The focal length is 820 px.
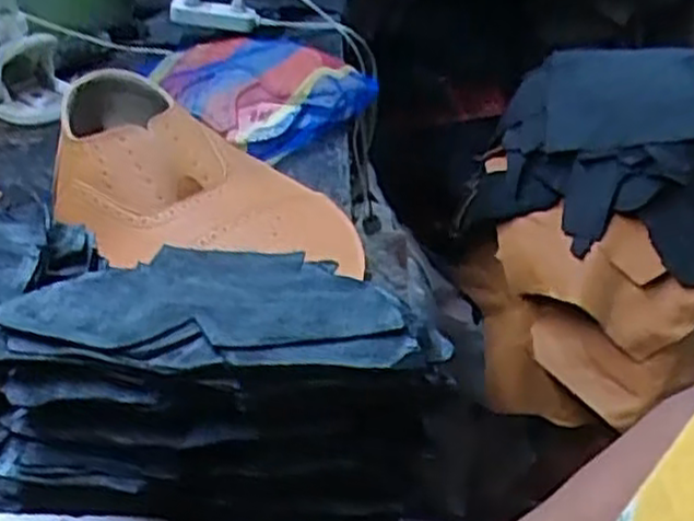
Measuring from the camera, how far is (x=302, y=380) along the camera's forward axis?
0.354 metres

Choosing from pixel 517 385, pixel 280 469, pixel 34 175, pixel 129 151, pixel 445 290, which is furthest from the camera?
pixel 445 290

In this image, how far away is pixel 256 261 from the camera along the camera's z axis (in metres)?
0.434

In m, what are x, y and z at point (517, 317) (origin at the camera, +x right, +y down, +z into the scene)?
(0.223, 0.075, 1.071)

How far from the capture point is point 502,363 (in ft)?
3.490

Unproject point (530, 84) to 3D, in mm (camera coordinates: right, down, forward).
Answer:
(253, -242, 1126)

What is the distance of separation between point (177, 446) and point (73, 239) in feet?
0.524

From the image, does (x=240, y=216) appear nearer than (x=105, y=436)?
No

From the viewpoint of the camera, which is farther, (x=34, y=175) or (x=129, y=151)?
(x=34, y=175)

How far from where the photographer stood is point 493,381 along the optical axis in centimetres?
108.3

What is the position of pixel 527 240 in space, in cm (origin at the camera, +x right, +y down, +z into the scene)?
(22.2, -2.5, 100.8)

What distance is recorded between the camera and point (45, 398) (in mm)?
383

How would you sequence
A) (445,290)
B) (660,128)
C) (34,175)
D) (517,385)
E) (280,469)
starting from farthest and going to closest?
(445,290), (517,385), (660,128), (34,175), (280,469)

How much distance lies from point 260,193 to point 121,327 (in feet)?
0.933

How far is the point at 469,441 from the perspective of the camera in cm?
125.8

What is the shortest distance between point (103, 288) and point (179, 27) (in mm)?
614

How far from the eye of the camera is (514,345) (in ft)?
3.432

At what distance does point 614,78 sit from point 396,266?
0.454m

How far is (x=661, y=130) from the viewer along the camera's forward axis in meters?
0.957

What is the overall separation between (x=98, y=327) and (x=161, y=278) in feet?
0.161

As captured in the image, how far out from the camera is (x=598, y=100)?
3.303 ft

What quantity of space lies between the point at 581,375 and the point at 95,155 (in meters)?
0.635
